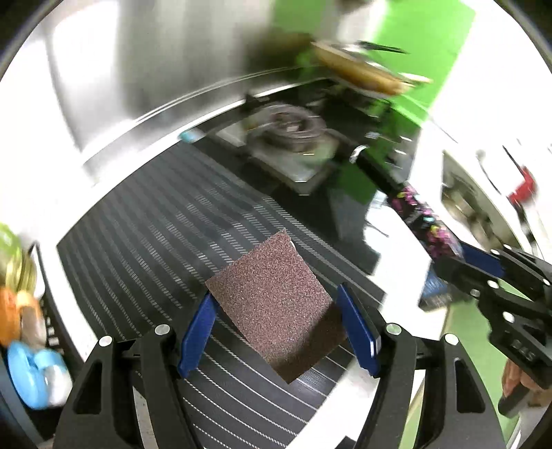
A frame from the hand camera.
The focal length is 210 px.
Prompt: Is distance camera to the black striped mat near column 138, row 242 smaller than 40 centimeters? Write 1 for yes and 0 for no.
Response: 1

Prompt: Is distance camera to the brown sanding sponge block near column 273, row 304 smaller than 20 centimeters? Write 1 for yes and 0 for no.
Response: 1

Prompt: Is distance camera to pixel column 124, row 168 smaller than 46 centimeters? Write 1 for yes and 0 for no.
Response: 1

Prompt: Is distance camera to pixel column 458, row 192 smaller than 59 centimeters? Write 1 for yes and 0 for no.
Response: 0

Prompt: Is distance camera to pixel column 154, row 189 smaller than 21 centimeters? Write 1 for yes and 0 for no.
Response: 0

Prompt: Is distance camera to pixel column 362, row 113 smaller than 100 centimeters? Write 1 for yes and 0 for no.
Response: 1

